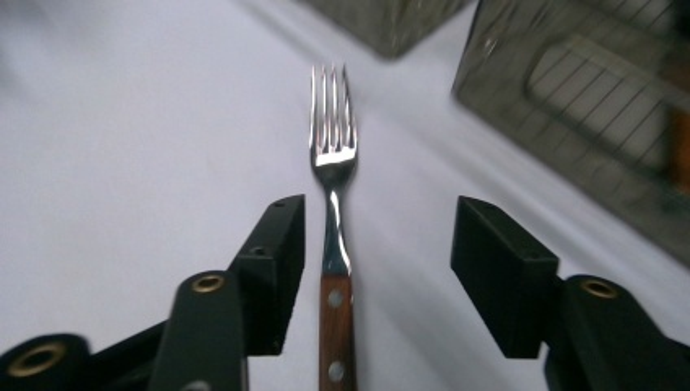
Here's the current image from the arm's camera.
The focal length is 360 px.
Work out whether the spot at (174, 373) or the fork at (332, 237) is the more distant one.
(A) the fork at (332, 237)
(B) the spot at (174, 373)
(A) the fork at (332, 237)
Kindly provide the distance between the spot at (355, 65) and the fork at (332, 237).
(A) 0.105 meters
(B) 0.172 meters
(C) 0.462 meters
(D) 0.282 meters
(A) 0.105 meters
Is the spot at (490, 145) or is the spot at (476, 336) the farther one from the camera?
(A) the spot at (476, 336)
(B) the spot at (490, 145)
(B) the spot at (490, 145)
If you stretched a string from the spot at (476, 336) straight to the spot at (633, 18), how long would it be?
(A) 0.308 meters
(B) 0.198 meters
(B) 0.198 meters
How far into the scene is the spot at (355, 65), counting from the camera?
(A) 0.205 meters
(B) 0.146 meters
(A) 0.205 meters
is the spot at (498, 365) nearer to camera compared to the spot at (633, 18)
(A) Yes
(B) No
(A) Yes
